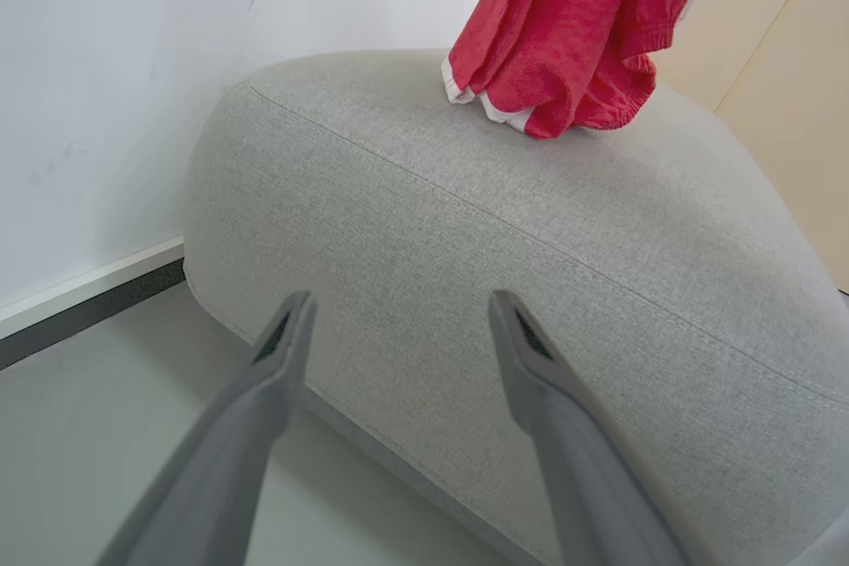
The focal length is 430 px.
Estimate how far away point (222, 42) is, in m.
0.464
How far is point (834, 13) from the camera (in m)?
0.959
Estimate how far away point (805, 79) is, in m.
1.037
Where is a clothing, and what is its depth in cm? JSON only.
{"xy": [574, 32], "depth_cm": 29.0}
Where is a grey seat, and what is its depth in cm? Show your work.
Position in the image: (531, 226)
Opposite edges: (253, 73), (844, 509)
Apparent span = sqrt((844 - 253)^2 + (509 - 73)^2) = 734 px
Physical span ≈ 50.4 cm
Depth = focal length * physical span / apparent span = 430 * 50.4 / 734 = 29.5 cm
